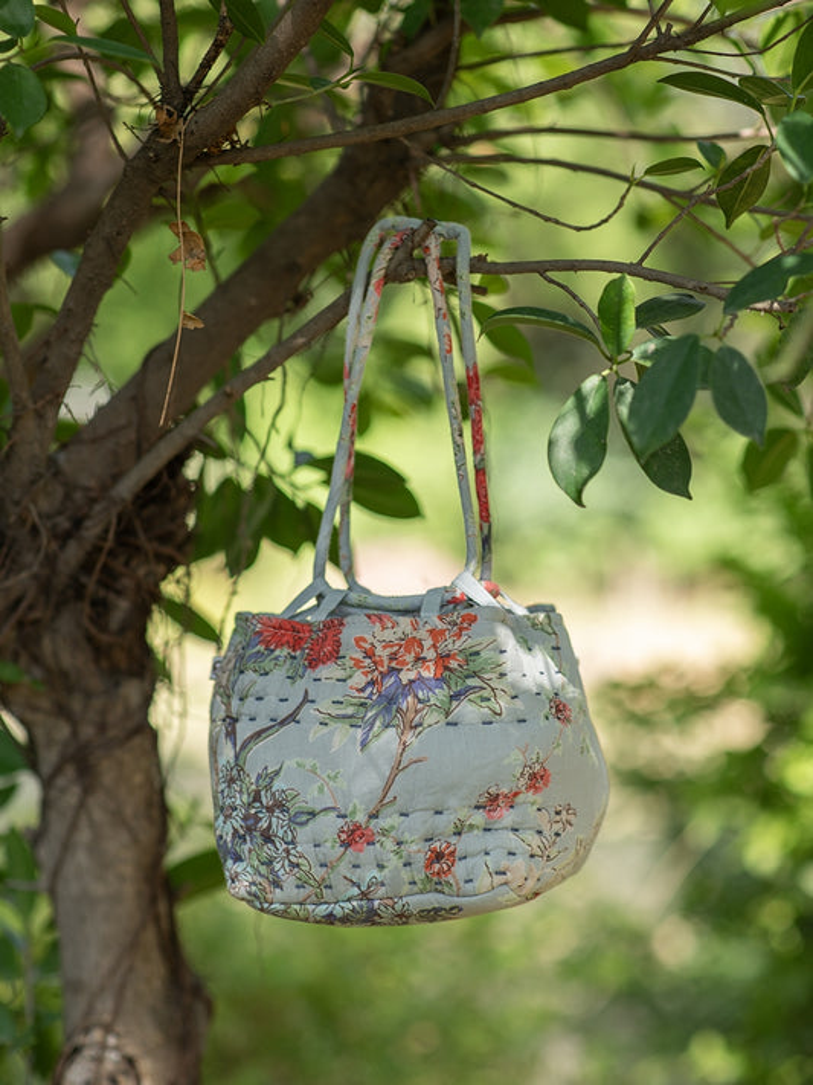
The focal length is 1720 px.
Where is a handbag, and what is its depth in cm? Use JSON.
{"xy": [400, 701], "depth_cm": 122.4}
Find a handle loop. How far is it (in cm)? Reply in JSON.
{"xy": [353, 383], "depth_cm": 132.0}
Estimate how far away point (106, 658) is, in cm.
161.7
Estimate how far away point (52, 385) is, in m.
1.494
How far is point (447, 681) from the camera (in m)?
1.231
